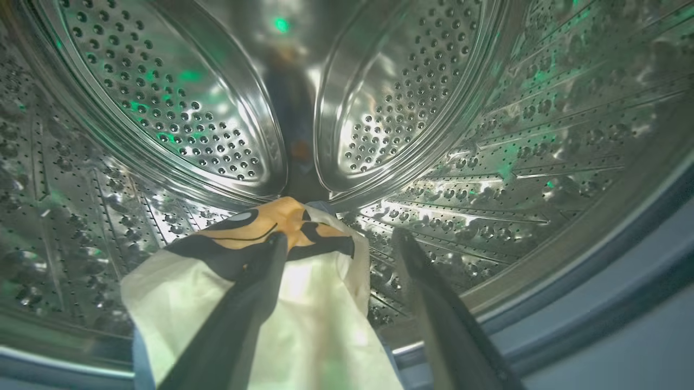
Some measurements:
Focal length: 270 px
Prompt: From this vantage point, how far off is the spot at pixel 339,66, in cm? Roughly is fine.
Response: 29cm

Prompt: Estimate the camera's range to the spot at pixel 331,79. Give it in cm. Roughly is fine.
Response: 30cm

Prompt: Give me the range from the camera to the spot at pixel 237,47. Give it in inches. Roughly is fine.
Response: 11in

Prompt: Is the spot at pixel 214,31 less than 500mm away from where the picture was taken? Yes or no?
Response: Yes

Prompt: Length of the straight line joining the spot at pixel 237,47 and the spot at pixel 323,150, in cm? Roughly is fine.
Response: 15cm

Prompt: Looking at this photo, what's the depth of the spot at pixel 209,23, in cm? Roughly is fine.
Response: 26cm

